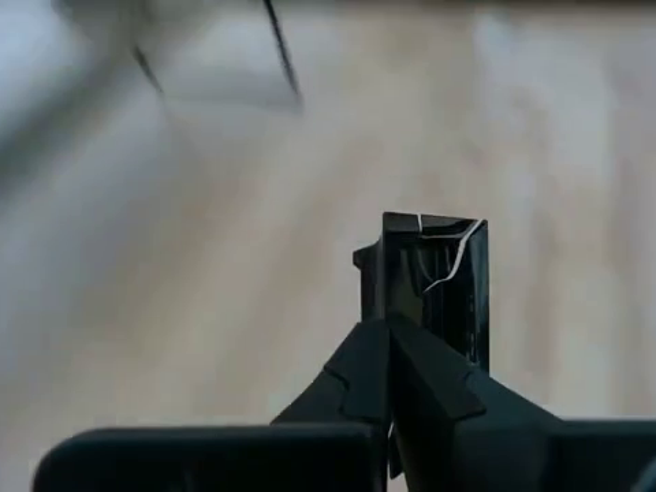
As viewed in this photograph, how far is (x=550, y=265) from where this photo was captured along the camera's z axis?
27.9cm

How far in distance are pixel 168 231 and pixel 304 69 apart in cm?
23.1

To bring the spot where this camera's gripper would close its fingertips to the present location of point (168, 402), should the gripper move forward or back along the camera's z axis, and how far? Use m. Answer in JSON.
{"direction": "forward", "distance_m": 0.141}

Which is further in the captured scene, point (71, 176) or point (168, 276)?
point (71, 176)

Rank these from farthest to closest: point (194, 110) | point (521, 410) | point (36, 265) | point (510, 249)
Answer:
point (194, 110) → point (36, 265) → point (510, 249) → point (521, 410)

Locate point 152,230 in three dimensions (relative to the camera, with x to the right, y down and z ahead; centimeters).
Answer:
(-13.2, -1.2, 33.5)

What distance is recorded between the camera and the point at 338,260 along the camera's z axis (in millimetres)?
300

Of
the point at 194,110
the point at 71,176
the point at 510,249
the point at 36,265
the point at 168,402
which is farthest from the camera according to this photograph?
the point at 194,110

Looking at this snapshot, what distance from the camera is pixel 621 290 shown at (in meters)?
0.263

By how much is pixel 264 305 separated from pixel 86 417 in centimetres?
11.7

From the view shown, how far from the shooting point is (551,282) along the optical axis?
0.891 ft

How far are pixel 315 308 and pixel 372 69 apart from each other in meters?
0.277

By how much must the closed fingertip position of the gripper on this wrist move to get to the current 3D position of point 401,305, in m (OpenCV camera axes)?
(0.006, -0.005, 0.004)

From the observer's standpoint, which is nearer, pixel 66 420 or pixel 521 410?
pixel 521 410

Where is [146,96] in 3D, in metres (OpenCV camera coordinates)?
(-0.185, -0.153, 0.455)

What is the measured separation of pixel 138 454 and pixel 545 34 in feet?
1.752

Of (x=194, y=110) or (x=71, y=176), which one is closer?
(x=71, y=176)

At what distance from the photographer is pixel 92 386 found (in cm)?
26.1

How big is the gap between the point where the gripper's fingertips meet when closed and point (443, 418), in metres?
0.048

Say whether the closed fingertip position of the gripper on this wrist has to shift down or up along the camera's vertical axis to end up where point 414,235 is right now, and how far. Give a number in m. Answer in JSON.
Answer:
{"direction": "up", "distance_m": 0.023}

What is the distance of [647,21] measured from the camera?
1.468ft

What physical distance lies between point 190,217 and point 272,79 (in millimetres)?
189

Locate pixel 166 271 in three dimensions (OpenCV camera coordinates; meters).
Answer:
(-0.112, 0.018, 0.309)

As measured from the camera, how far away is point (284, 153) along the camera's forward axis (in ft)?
1.230

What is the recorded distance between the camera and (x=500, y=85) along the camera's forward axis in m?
0.405

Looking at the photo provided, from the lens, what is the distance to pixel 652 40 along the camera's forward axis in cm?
42.6

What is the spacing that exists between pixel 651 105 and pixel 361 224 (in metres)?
0.274
